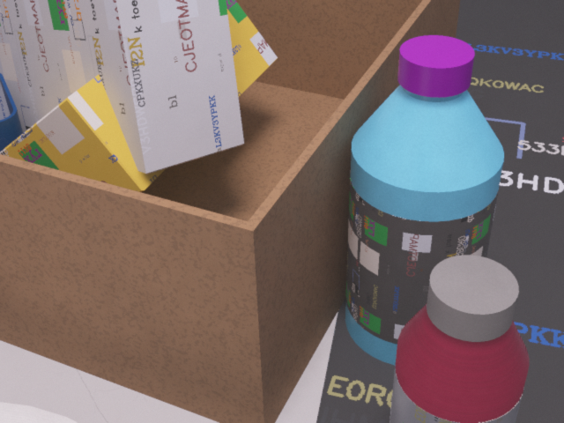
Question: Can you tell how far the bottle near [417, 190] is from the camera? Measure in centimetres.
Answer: 32.1cm

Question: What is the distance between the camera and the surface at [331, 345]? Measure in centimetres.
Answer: 39.7cm

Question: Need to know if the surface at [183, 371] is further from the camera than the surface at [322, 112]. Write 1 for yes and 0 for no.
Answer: 0

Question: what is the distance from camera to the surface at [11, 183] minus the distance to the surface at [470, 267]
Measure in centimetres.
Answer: 4.6cm

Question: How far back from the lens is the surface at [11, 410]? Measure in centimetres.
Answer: 33.9cm

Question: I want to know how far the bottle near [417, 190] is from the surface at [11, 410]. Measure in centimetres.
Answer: 19.8cm

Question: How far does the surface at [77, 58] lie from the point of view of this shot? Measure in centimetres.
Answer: 41.8cm

